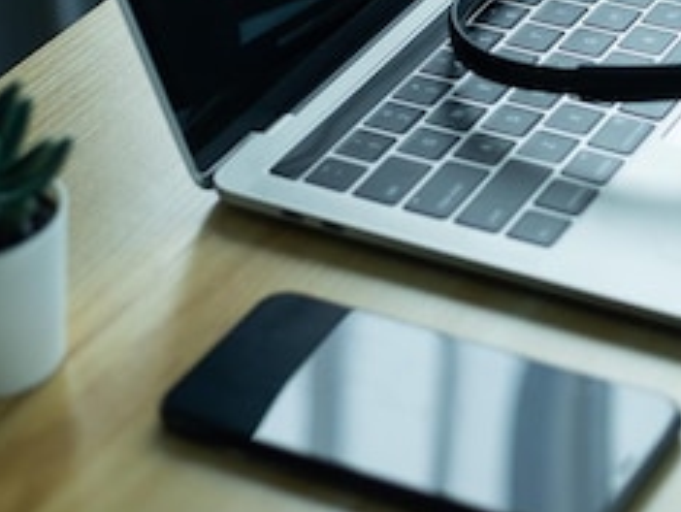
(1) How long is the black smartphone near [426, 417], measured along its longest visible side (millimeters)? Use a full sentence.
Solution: The longest visible dimension of the black smartphone near [426, 417] is 146 mm.
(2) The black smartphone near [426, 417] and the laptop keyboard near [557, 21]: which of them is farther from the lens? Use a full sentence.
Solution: From the camera's viewpoint, the farther of the black smartphone near [426, 417] and the laptop keyboard near [557, 21] is the laptop keyboard.
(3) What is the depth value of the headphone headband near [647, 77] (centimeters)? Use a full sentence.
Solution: In this image, the depth of the headphone headband near [647, 77] is roughly 115.8 cm.
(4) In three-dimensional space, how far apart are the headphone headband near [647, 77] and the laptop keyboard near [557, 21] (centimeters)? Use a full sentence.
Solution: As the crow flies, the headphone headband near [647, 77] to the laptop keyboard near [557, 21] is 9.8 cm.
